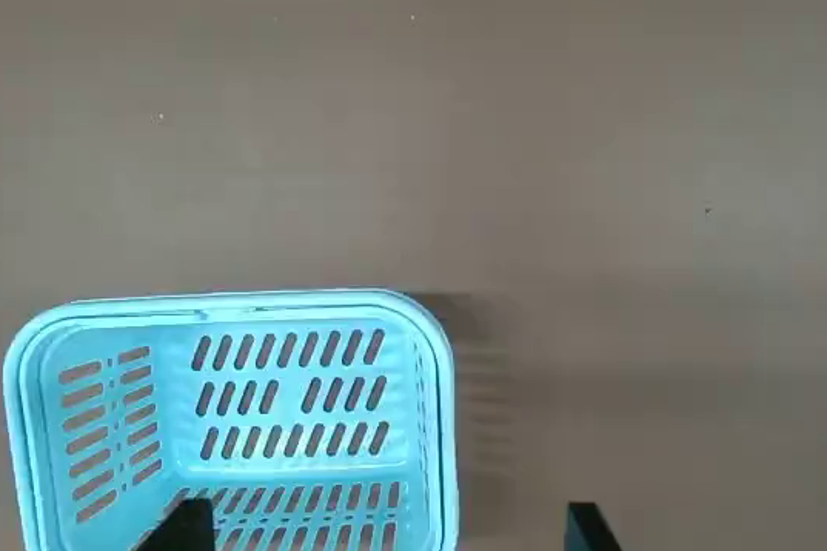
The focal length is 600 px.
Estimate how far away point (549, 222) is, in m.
0.58
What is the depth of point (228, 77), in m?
0.57
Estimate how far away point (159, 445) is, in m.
0.59
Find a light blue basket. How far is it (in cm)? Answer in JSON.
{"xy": [296, 408], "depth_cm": 60.8}
